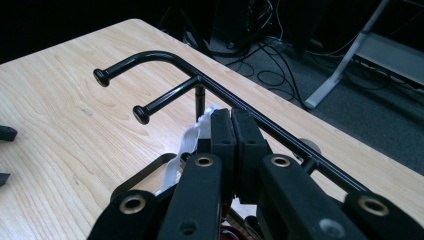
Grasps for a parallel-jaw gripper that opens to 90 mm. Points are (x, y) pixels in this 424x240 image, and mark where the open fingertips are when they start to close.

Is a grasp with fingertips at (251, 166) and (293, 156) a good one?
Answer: Yes

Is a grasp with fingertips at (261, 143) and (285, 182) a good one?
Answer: No

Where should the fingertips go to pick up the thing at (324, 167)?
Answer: [[262, 191], [292, 156]]

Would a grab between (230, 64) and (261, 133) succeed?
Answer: No

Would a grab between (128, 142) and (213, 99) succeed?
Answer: Yes

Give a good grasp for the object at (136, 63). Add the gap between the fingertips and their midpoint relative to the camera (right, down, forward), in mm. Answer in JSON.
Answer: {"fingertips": [[124, 145], [206, 92]], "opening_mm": 79, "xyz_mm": [-31, -3, 165]}

